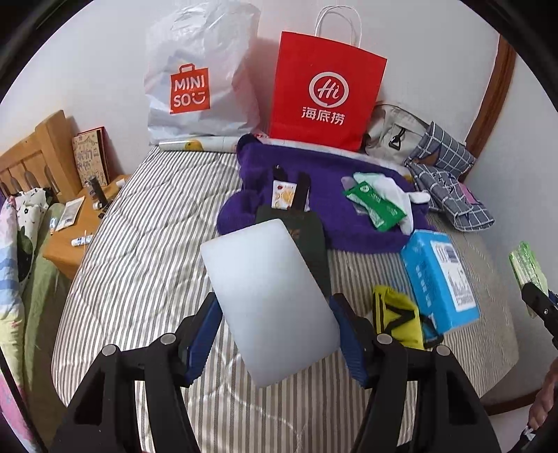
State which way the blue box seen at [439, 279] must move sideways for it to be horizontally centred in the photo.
Left.
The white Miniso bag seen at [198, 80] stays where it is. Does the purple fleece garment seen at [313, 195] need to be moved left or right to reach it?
Left.
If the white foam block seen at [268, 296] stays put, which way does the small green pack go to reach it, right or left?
Left.
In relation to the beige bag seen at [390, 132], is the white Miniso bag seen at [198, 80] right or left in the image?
Left.
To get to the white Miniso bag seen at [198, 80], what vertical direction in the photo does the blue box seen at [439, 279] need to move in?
Up.
